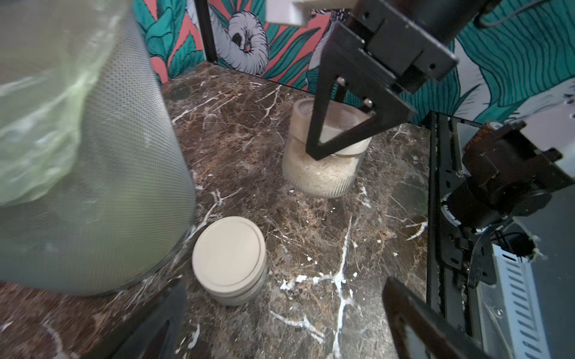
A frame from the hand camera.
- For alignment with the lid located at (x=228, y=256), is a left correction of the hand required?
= yes
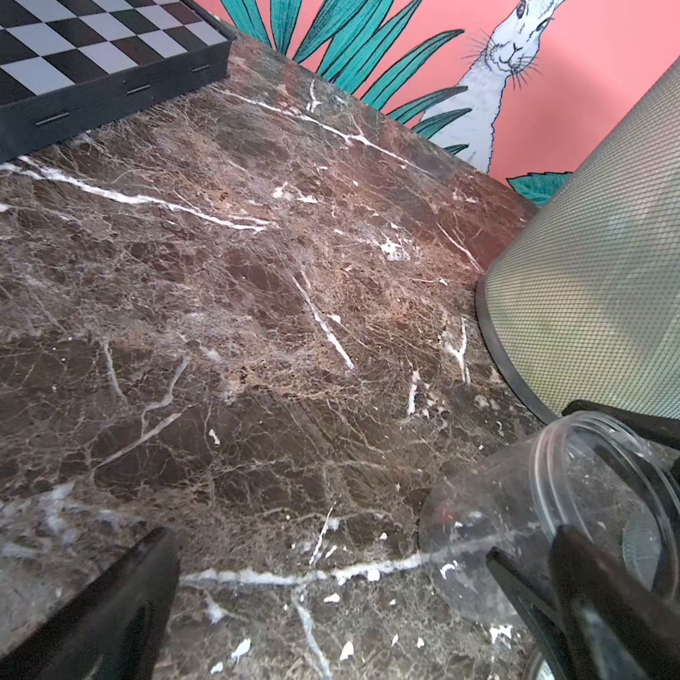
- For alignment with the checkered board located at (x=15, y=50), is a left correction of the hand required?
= yes
